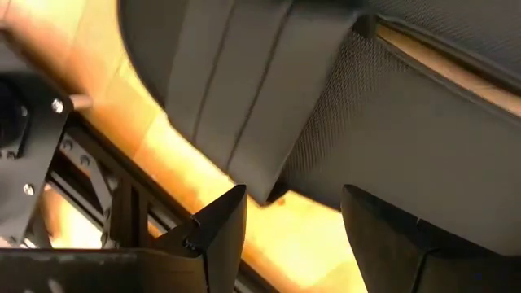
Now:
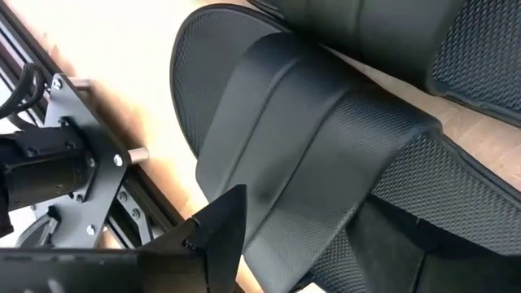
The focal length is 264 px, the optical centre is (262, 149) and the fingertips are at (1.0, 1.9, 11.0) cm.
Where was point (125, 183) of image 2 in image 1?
[69, 131]
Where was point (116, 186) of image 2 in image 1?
[57, 137]
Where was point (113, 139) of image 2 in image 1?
[49, 83]
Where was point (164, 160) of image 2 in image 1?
[111, 105]
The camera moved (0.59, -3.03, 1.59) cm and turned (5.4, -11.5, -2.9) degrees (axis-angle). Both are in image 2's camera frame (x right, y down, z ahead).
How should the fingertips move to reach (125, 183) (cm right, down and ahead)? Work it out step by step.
Same point in image 1: (69, 131)
Lens distortion: small
Without the rotation = (69, 131) rotated by (-5.4, 11.5, 2.9) degrees = (142, 149)
Parallax in y = 149 - 183 = -34 px
Pixels from centre = 149 - 149 = 0 px
Depth = (focal length * move down - pixels from centre * move ahead) / parallax = (264 * (-3.03) - 0 * 1.59) / (-34) = (-799.92 - 0) / (-34) = -799.92 / (-34) = 23.5 cm
Right of the camera = (x - centre x) * depth / focal length = (125 - 262) * 23.5 / 264 = -12.2 cm
Down from the camera = (y - centre y) * depth / focal length = (183 - 149) * 23.5 / 264 = 3.0 cm
Offset = (right, down, depth) - fingertips = (-12.2, 3.0, 23.5) - (1.0, 1.9, 11.0) = (-13.2, 1.1, 12.5) cm
Between the fingers? no
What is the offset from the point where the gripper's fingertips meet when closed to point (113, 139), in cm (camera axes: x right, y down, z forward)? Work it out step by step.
Same point in image 1: (49, 83)
Lens distortion: small
Without the rotation = (49, 83) rotated by (-5.4, 11.5, 2.9) degrees = (130, 107)
Parallax in y = 107 - 139 = -32 px
Pixels from centre = 107 - 149 = -42 px
Depth = (focal length * move down - pixels from centre * move ahead) / parallax = (264 * (-3.03) - (-42) * 1.59) / (-32) = (-799.92 - (-66.78)) / (-32) = -733.14 / (-32) = 22.9 cm
Right of the camera ≈ -13.1 cm
Down from the camera ≈ -0.8 cm
Offset = (right, down, depth) - fingertips = (-13.1, -0.8, 22.9) - (1.0, 1.9, 11.0) = (-14.1, -2.7, 11.9) cm
Between the fingers? no
